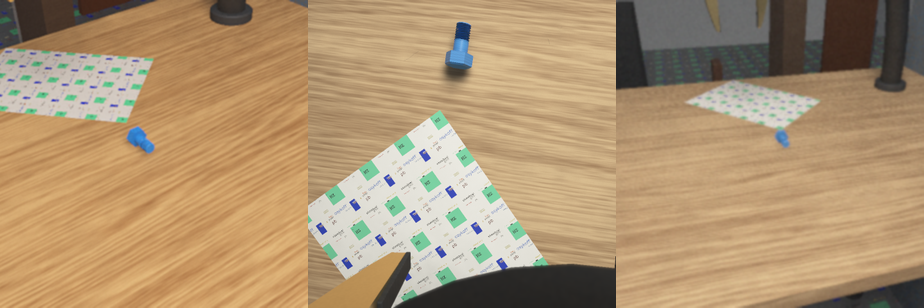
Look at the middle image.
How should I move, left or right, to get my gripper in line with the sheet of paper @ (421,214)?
Left
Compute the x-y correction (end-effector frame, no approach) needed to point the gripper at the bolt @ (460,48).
3.8 cm to the left and 12.4 cm up
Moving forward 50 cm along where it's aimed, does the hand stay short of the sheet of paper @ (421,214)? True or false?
False
